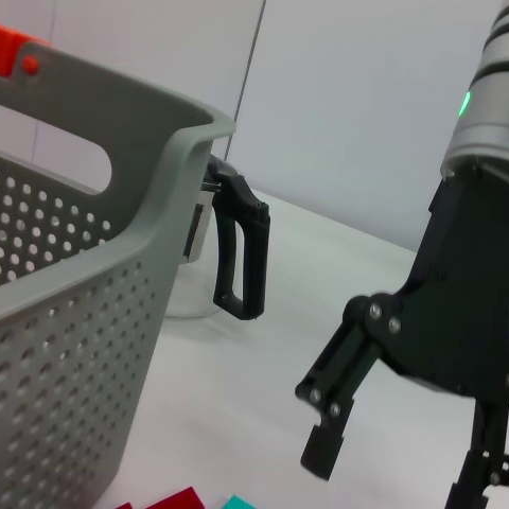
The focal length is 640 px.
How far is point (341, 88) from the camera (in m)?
0.84
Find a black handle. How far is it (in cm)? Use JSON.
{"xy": [235, 204], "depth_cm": 47.1}
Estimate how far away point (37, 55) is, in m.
0.32
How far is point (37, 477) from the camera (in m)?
0.23
